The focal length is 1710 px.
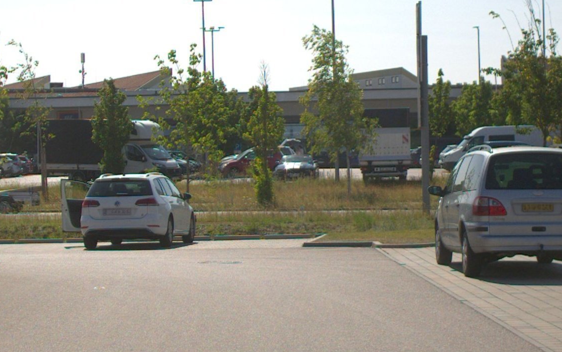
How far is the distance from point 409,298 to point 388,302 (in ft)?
2.72

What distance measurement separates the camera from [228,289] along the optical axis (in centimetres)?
2009

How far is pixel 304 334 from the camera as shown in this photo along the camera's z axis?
15.0 m

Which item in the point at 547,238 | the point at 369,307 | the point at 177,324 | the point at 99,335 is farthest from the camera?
the point at 547,238

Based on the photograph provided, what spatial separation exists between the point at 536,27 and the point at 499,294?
73.4ft

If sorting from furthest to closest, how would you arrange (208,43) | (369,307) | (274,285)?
(208,43)
(274,285)
(369,307)

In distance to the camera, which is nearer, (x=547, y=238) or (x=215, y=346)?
(x=215, y=346)

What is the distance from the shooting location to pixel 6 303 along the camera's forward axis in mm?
17352

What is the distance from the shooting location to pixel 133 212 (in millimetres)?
32918

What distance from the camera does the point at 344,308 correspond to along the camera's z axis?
17814mm

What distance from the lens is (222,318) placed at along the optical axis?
53.3 ft

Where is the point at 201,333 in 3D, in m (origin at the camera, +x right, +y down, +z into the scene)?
(-0.69, 1.36, 14.89)

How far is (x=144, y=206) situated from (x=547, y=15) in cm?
1356

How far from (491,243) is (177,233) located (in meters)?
11.8

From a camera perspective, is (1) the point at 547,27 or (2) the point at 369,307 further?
(1) the point at 547,27

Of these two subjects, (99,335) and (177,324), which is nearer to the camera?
(99,335)

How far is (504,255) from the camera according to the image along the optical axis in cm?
2318

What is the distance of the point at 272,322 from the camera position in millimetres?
16061

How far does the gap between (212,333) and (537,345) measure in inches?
110

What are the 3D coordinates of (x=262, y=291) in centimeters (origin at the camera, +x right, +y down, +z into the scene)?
(-22, 133, 1977)

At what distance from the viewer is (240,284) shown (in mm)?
20962

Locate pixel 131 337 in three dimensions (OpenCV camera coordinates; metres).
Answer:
(-1.25, 1.35, 14.31)

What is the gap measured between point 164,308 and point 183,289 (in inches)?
106
